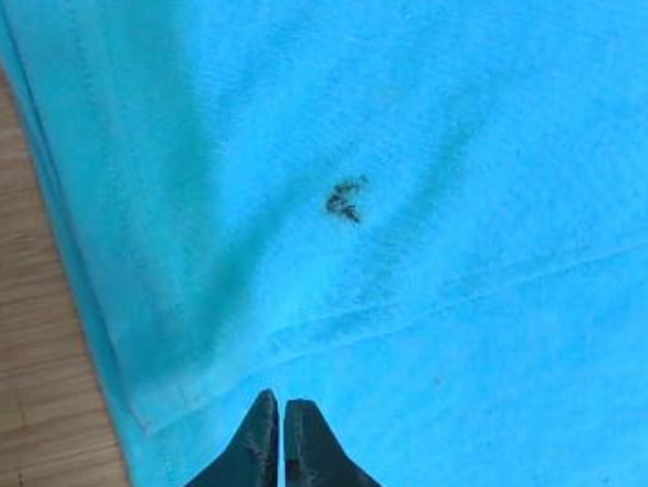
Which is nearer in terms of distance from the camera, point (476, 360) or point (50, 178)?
point (50, 178)

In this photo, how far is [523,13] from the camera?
187 mm

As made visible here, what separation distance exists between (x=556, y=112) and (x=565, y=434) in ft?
0.33

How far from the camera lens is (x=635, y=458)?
0.762ft

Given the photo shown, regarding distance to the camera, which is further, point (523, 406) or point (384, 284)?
point (523, 406)

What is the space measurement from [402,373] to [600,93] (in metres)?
0.09

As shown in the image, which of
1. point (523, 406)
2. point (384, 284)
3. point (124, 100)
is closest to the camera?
point (124, 100)

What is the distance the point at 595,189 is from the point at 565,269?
0.91 inches

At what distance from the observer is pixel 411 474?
21.7 centimetres

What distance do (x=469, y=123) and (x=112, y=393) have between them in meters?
0.12

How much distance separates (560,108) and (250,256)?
89 mm

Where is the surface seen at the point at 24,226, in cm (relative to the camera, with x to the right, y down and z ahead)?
(-7.3, -0.4, 17.7)

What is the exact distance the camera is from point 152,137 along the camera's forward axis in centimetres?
17.6

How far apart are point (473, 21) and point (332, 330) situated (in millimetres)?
86

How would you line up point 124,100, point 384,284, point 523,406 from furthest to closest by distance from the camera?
point 523,406 > point 384,284 > point 124,100

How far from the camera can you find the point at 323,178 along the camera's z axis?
187mm

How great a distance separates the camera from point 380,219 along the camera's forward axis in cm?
19.3

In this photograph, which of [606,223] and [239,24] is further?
[606,223]

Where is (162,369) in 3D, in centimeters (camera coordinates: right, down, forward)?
(-4.3, 3.4, 19.1)

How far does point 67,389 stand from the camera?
0.19 m

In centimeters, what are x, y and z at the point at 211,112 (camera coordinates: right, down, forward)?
(-2.7, -3.1, 17.7)

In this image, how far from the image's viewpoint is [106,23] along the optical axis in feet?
0.55

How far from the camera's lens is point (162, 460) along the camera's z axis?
19.9cm
